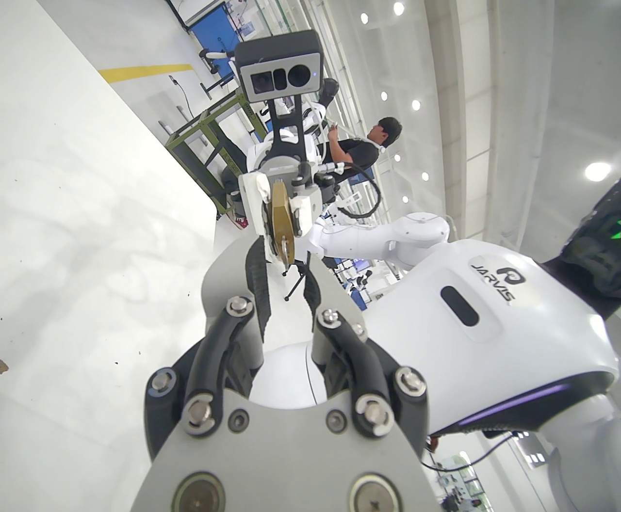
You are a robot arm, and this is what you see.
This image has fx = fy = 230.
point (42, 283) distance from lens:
22.3 cm
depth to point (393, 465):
5.0 cm
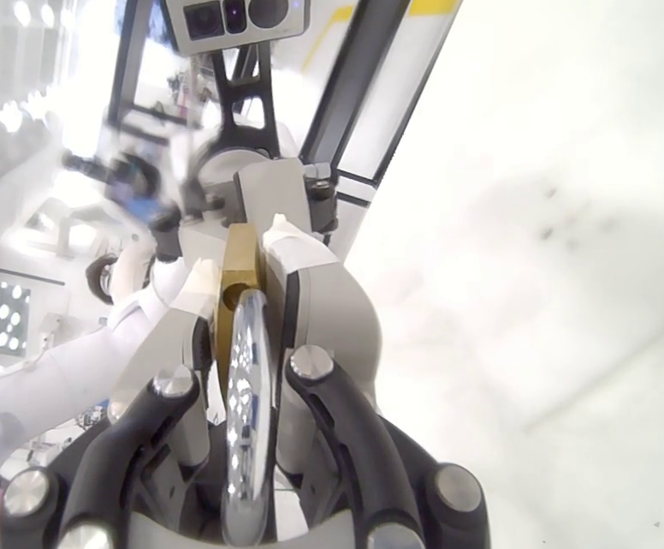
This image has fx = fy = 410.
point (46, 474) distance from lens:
6.5 cm
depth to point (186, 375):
8.3 cm
